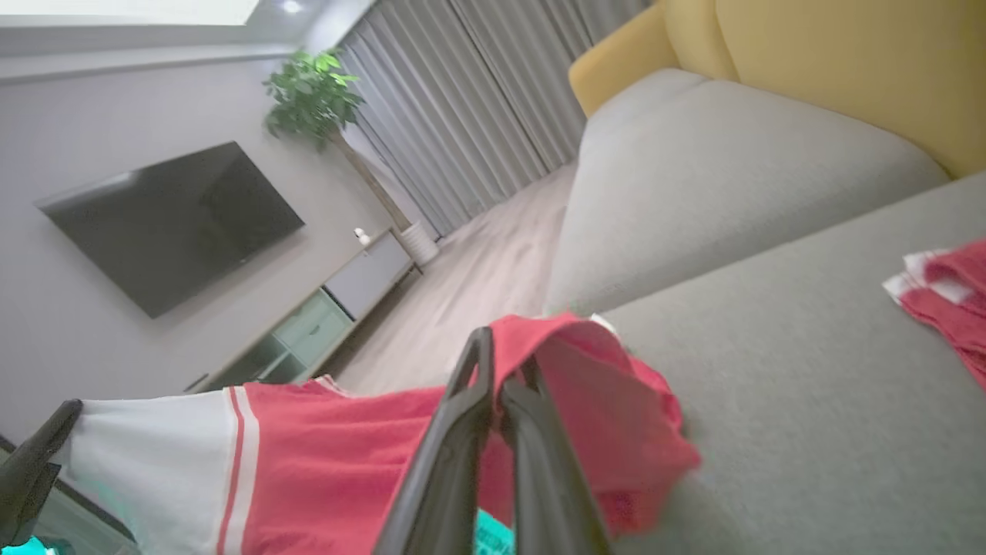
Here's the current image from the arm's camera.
**Question:** will need to grip the TV, how wide is it
A: 4.2 feet
B: 2.5 feet
**Answer:** B

**Question:** Of the yellow upholstered backrest at pixel [874, 58] and the plant at pixel [313, 112], which has the smaller depth?
A: the plant
B: the yellow upholstered backrest
**Answer:** B

**Question:** What's the distance from my viewpoint to the TV?
A: 1.5 feet
B: 14.6 feet
C: 6.9 feet
D: 3.2 feet
**Answer:** C

